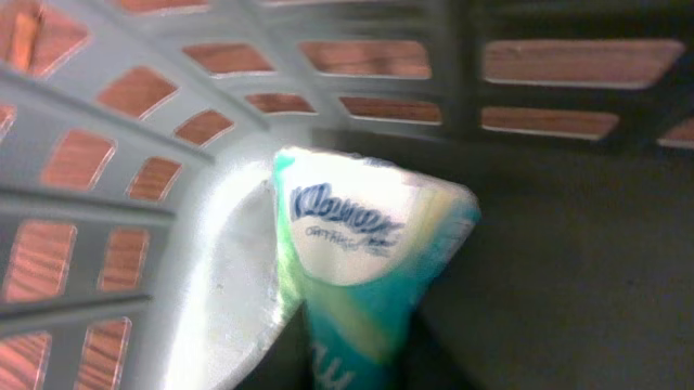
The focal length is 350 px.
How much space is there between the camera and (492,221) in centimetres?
9.7

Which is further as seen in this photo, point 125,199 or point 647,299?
point 125,199

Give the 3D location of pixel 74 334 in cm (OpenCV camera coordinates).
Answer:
(-8.2, 4.1, 10.4)

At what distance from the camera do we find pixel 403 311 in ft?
0.253

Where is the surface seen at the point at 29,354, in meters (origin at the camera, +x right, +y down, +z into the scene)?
(-0.191, 0.095, 0.209)

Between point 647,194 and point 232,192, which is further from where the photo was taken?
point 232,192

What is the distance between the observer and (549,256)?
92 mm

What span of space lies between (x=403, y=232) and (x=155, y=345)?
106mm

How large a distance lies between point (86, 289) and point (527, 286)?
127 mm

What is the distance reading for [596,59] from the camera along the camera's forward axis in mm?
122

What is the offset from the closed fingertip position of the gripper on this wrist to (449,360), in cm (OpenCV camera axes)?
(1.9, -0.4, -3.3)

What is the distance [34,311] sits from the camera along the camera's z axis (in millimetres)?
94

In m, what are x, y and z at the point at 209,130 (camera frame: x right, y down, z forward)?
(-0.047, -0.022, 0.118)

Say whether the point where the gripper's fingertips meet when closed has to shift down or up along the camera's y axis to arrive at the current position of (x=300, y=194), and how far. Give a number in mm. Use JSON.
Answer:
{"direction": "up", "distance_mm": 34}

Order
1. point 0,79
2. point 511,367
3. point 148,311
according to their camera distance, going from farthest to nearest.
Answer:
point 148,311, point 511,367, point 0,79

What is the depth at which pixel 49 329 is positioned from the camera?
3.85 inches

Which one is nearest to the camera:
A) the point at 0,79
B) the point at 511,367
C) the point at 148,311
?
the point at 0,79

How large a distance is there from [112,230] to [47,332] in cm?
3.1

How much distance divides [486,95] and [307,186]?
0.044 m

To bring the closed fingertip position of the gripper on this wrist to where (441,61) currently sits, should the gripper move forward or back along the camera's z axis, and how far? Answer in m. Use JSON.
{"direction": "back", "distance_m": 0.030}

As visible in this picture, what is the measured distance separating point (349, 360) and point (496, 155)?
0.216ft

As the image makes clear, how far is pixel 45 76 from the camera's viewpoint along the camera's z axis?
0.251 feet

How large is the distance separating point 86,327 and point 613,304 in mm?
148

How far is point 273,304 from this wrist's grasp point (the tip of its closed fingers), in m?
0.034

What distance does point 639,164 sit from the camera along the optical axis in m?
0.085

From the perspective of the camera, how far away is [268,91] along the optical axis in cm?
9.3
